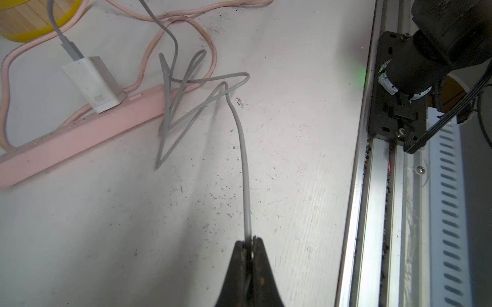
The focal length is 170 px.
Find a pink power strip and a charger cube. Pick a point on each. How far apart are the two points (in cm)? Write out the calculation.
Pink power strip: at (67, 143), depth ≈ 21.4 cm
Charger cube: at (92, 82), depth ≈ 20.7 cm
Gap in the image plane ≈ 7.9 cm
Depth gap = 21.4 - 20.7 = 0.7 cm
Distance = sqrt(gap in the image plane^2 + depth gap^2) = sqrt(7.9^2 + 0.7^2) = 7.9 cm
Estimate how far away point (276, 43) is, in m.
0.312
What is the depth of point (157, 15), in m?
0.341
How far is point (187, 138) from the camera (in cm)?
25.1
